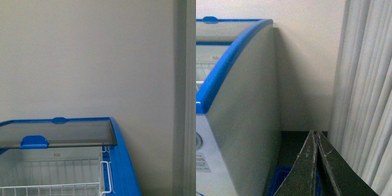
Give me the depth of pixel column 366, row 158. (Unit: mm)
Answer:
About 487 mm from the camera.
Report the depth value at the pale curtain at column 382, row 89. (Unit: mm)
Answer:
Roughly 374 mm.
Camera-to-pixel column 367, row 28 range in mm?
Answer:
Roughly 456 mm.
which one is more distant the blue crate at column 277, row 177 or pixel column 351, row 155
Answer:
The farther one is the blue crate at column 277, row 177.
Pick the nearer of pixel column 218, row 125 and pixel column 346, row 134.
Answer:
Looks like pixel column 218, row 125.
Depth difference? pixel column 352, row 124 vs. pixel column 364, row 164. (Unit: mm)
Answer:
It's 86 mm farther away.
